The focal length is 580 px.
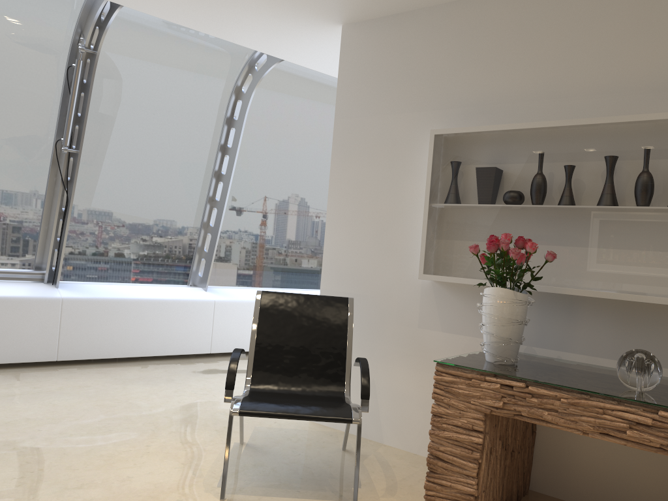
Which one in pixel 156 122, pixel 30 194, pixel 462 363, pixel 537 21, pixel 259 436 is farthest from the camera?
pixel 156 122

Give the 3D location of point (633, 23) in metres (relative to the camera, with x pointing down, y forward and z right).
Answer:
(-1.20, 3.06, 1.58)

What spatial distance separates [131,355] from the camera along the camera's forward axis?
5.68 m

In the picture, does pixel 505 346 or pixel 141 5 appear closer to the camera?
pixel 505 346

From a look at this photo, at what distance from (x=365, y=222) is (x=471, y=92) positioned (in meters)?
1.09

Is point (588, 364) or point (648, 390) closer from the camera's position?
point (648, 390)

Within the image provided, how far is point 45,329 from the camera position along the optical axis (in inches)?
204

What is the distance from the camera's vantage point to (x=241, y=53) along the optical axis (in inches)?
227

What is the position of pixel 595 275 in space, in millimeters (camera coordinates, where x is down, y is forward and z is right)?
(128, 2941, 1328)

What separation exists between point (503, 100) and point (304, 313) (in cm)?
177

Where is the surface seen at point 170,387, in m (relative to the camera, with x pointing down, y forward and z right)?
(1.15, 4.86, -1.37)

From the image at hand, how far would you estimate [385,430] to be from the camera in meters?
3.83

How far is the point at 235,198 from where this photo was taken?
658 cm

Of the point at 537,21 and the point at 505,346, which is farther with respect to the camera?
the point at 537,21

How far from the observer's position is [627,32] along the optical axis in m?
3.07

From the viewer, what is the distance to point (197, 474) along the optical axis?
3067 mm

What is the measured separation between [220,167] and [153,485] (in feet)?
13.2

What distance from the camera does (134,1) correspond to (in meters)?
4.12

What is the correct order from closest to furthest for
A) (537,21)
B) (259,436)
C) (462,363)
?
(462,363) → (537,21) → (259,436)

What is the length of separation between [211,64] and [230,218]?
1.71 meters

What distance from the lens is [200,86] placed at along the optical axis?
232 inches

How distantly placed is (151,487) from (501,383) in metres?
1.77

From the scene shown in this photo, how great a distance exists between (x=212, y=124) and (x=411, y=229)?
10.4 ft
